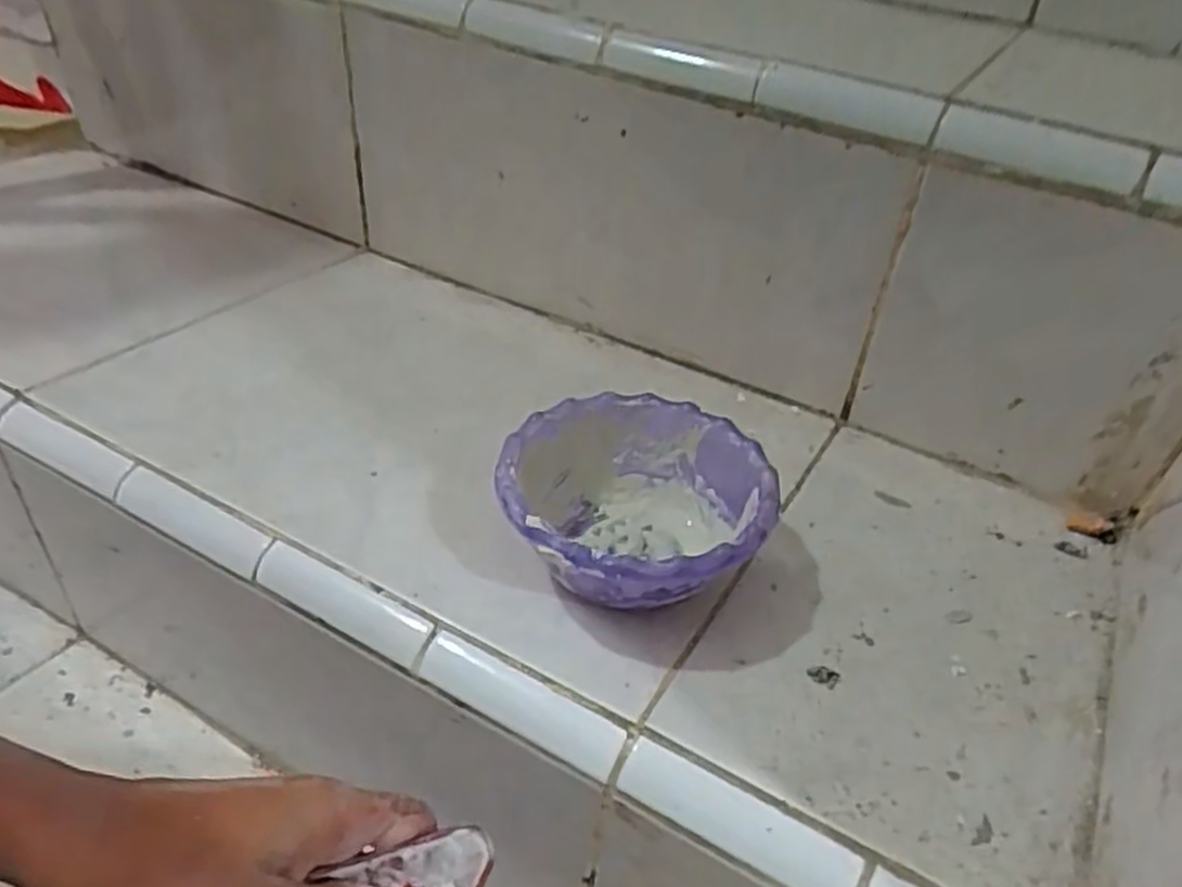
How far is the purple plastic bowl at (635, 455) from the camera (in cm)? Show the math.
Opposite edges: (495, 496), (781, 496)
True size ≈ 13.8 cm
Size in pixels = 781 - 495 = 286 px
Focal length ≈ 810 px
Depth = focal length * true size / size in pixels = 810 * 13.8 / 286 = 39.1 cm
